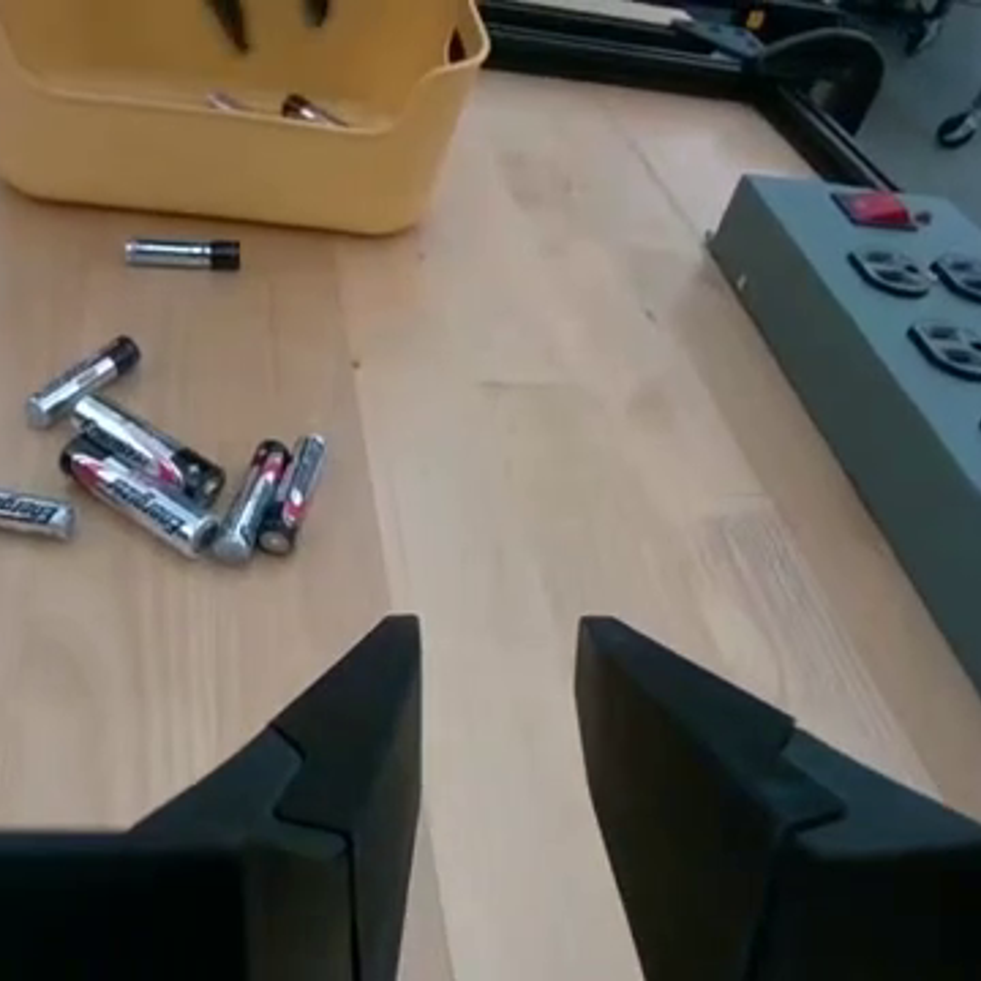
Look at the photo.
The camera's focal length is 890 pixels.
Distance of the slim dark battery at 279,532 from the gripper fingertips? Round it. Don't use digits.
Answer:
Fourteen centimetres
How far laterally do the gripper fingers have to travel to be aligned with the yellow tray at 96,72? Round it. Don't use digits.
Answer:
Sixteen centimetres to the left
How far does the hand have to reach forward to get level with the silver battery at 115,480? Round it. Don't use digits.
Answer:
Thirteen centimetres
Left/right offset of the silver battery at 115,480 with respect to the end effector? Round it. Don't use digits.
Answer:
Nine centimetres to the left
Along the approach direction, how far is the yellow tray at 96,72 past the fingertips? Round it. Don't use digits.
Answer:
Thirty-six centimetres
